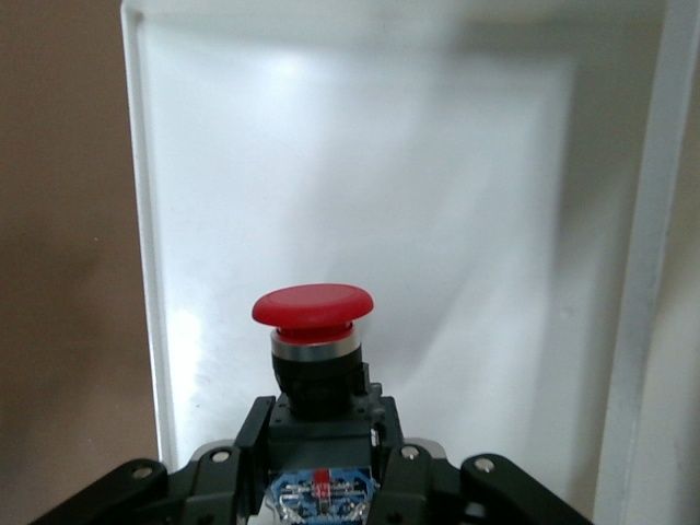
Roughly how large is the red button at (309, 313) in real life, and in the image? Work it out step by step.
Physical span ≈ 3.7 cm
Opposite edges: (257, 320), (371, 306)
Span in pixels = √((371 − 257)² + (320 − 306)²) = 115 px
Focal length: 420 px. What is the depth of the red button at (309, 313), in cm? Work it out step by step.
Distance = focal length × physical span / span in pixels = 420 × 3.7 / 115 = 13.5 cm
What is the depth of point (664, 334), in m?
0.198
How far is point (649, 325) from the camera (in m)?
0.195
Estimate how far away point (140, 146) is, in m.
0.172
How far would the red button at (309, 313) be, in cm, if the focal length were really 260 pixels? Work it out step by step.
Distance = focal length × physical span / span in pixels = 260 × 3.7 / 115 = 8.4 cm
